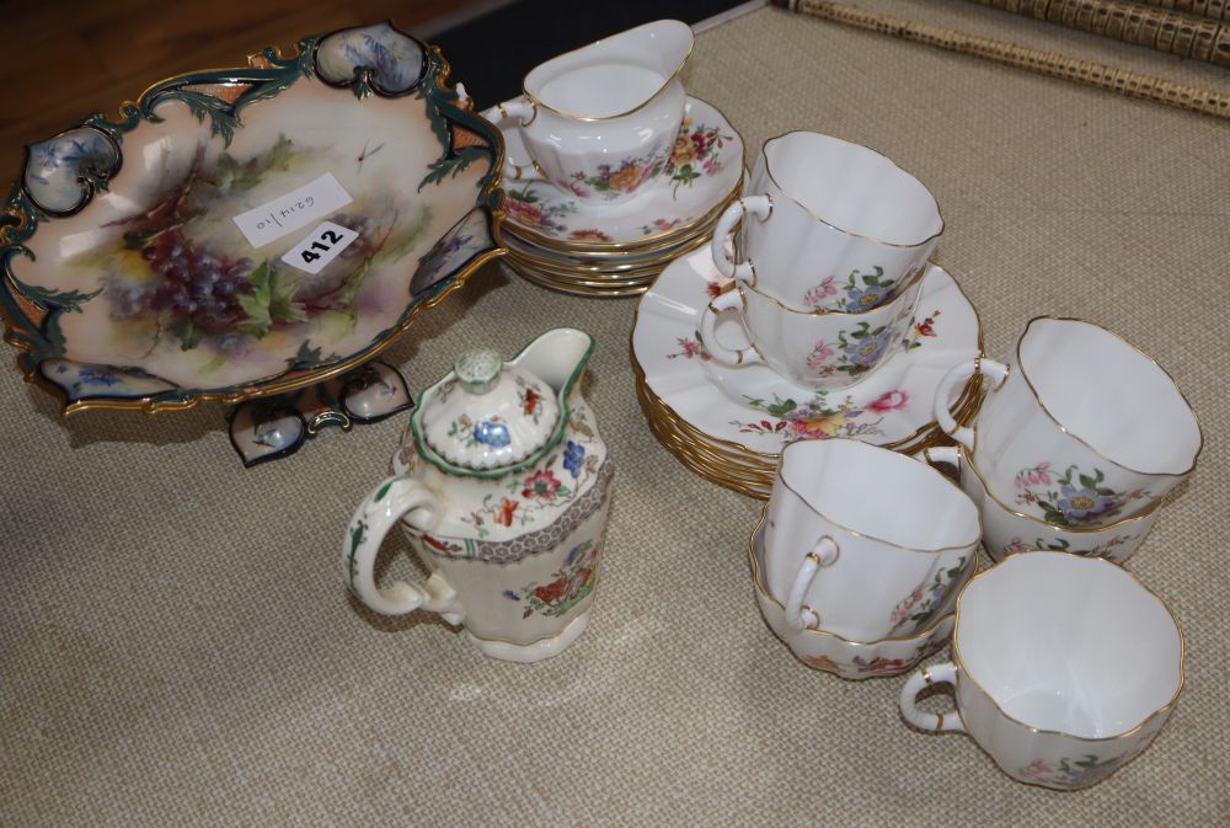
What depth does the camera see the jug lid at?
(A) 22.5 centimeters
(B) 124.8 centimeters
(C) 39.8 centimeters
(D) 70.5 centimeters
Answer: D
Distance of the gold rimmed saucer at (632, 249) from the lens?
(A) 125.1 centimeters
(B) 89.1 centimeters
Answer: B
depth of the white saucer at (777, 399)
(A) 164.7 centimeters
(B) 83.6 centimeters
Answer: B
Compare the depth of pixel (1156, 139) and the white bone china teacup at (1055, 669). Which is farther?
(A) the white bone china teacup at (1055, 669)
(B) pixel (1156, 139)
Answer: B
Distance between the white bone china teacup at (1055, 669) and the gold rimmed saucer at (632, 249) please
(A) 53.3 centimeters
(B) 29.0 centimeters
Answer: B
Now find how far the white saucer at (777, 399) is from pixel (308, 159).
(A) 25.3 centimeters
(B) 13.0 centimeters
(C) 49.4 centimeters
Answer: A
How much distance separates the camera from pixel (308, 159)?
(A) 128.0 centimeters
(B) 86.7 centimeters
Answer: B
